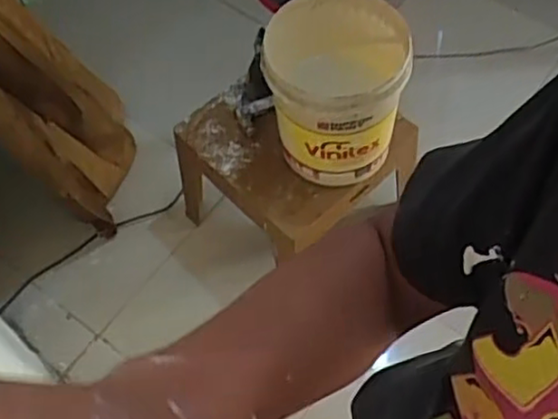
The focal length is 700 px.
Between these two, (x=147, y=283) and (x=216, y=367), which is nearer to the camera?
(x=216, y=367)

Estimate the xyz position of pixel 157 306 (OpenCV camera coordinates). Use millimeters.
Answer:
(-347, 277, 2024)

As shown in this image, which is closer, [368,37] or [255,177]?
[368,37]

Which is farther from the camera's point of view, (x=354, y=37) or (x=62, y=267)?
(x=62, y=267)

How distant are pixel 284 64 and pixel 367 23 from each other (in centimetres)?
20.7

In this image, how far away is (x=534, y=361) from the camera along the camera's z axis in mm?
314

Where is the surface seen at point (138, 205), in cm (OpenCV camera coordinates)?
(-42.5, -1.3, 213.3)

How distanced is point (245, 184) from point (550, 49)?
122.6cm

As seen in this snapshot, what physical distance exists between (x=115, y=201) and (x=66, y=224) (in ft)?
0.622

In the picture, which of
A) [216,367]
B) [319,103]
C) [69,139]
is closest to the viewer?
[216,367]

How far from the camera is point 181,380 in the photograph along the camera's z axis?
10.05 inches

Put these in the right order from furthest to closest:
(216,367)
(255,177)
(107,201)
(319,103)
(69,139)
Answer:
(107,201), (69,139), (255,177), (319,103), (216,367)

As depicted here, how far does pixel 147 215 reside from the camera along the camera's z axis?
2125mm

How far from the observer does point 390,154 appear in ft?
5.518

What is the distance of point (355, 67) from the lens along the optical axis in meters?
1.488

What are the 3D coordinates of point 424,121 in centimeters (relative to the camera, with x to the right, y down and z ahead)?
(42.1, -25.6, 200.0)

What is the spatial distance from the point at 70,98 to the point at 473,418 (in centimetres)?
165.2

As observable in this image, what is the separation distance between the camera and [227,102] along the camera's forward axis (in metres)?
1.742

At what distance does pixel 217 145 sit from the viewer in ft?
5.507

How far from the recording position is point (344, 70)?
1.482 metres

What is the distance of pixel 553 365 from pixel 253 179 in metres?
1.372

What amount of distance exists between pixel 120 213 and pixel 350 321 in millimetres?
1811

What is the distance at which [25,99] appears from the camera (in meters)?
1.666
